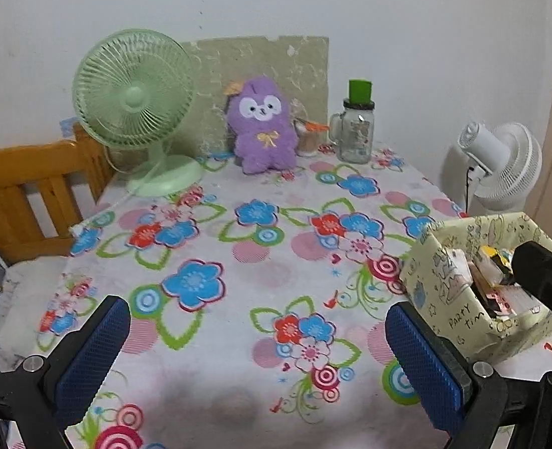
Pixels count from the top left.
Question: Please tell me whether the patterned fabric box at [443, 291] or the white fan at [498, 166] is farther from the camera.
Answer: The white fan

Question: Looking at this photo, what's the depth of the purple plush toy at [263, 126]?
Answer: Roughly 619mm

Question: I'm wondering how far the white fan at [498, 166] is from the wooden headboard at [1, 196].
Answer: Roughly 1443mm

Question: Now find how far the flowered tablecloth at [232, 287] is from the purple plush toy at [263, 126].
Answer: Roughly 369mm

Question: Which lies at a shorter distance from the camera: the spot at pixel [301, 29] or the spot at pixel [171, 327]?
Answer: The spot at pixel [171, 327]

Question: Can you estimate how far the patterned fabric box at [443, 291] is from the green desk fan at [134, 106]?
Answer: Roughly 496mm

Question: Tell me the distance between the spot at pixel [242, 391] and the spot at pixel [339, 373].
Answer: Roughly 99mm

